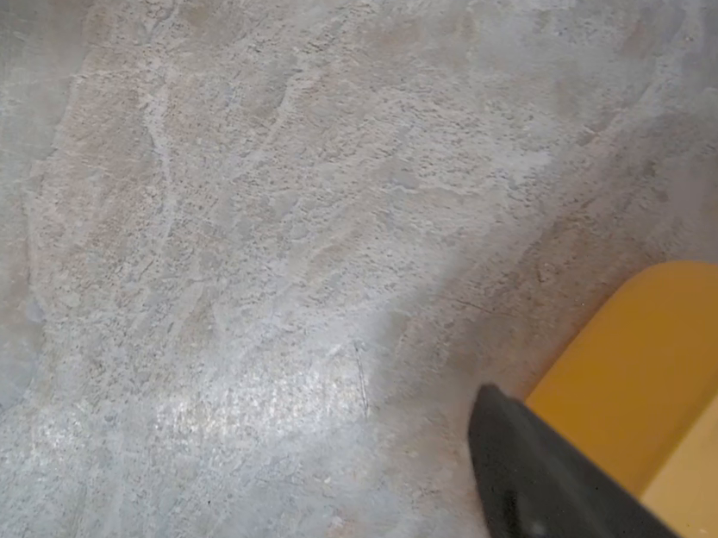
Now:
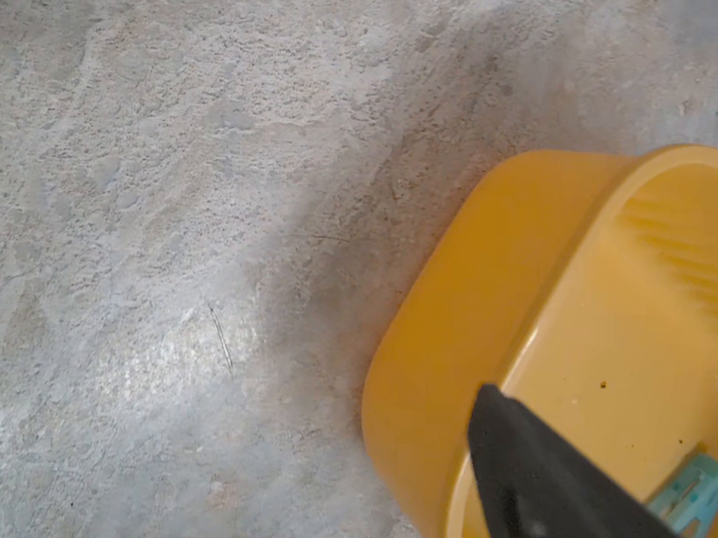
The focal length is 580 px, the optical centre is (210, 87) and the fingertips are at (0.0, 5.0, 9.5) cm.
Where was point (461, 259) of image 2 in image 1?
[606, 352]
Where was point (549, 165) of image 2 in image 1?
[708, 276]
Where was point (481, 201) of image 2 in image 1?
[627, 300]
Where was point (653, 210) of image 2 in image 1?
out of view
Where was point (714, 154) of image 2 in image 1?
out of view
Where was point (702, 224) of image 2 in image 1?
out of view
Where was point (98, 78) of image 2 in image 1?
[291, 121]
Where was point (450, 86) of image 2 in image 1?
[606, 183]
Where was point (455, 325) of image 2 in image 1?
[600, 414]
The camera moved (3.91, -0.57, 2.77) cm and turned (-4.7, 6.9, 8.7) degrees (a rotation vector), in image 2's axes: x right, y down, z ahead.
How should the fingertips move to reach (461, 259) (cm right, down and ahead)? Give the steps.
Match in image 1: (606, 352)
Lens distortion: small
With the camera's turn undone = (606, 352) rotated by (4.7, -6.9, -8.7) degrees = (530, 229)
Parallax in x = 530 - 461 = 69 px
Pixels from centre = 530 - 210 = 320 px
Depth = (focal length · move right - pixels from centre · move ahead) / parallax = (580 · 3.91 - 320 · 2.77) / 69 = (2267.8 - 886.4) / 69 = 1381.4 / 69 = 20.0 cm
Right of the camera ≈ 8.7 cm
Down from the camera ≈ 5.6 cm
Offset = (right, down, depth) - fingertips = (8.7, 5.6, 20.0) - (0.0, 5.0, 9.5) = (8.7, 0.6, 10.5) cm
Between the fingers? no
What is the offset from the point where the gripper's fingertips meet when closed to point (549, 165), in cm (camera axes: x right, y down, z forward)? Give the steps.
Match in image 1: (708, 276)
Lens distortion: small
With the camera's turn undone = (708, 276) rotated by (4.7, -6.9, -8.7) degrees = (607, 147)
Parallax in x = 607 - 549 = 58 px
Pixels from centre = 607 - 210 = 397 px
Depth = (focal length · move right - pixels from centre · move ahead) / parallax = (580 · 3.91 - 397 · 2.77) / 58 = (2267.8 - 1099.69) / 58 = 1168.11 / 58 = 20.1 cm
Right of the camera ≈ 11.7 cm
Down from the camera ≈ 2.5 cm
Offset = (right, down, depth) - fingertips = (11.7, 2.5, 20.1) - (0.0, 5.0, 9.5) = (11.7, -2.5, 10.6) cm
Between the fingers? no
